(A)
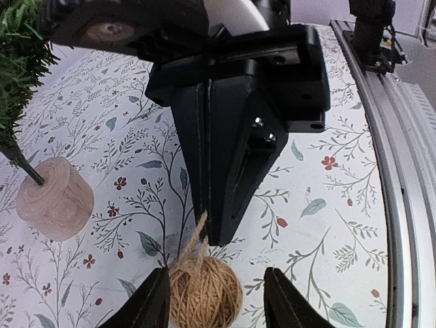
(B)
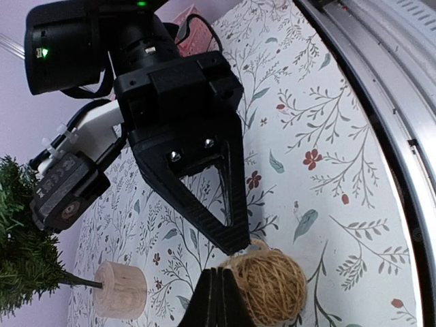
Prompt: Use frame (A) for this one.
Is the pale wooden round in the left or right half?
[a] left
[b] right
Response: [a]

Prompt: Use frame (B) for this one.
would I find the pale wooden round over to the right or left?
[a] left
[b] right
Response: [a]

